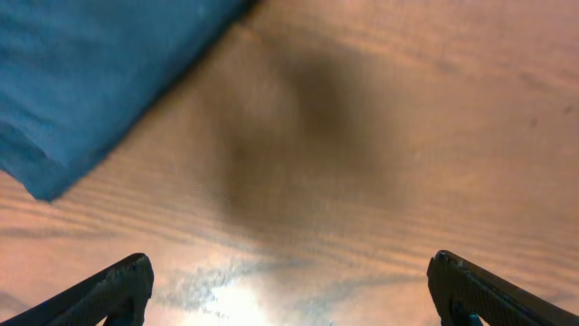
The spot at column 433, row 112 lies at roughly 26 cm from the camera.
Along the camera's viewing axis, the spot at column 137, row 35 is 18 cm out.
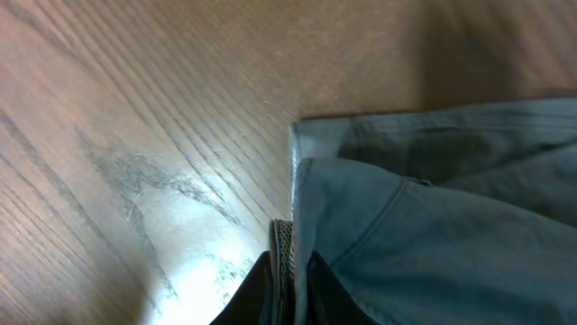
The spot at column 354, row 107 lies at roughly 18 cm from the camera.
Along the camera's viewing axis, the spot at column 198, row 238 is 19 cm out.
